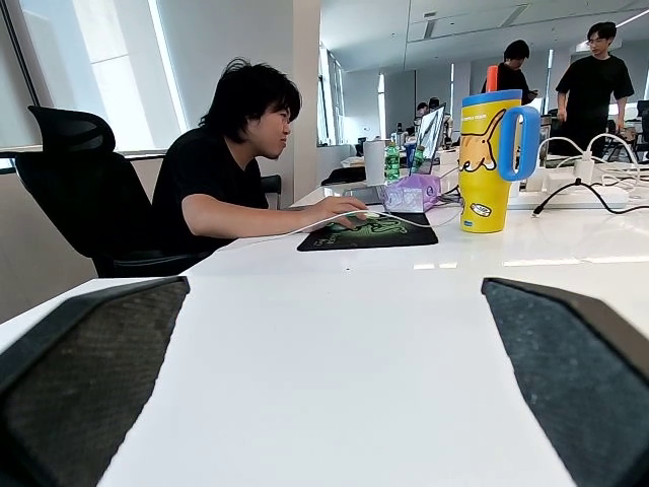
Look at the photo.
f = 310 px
### Report the depth value at the point at column 466, row 244.
473 mm.

### which one closer to camera, the point at column 326, row 242 or the point at column 361, row 221?
The point at column 326, row 242.

### The point at column 434, row 184 is how far from the camera?
717 mm.

### what is distance of the point at column 69, row 469 to the camera
52 mm.

### Give me the depth of the point at column 631, row 186.
692 mm.

### The point at column 103, row 345 and the point at column 631, row 186: distance?
981 mm.

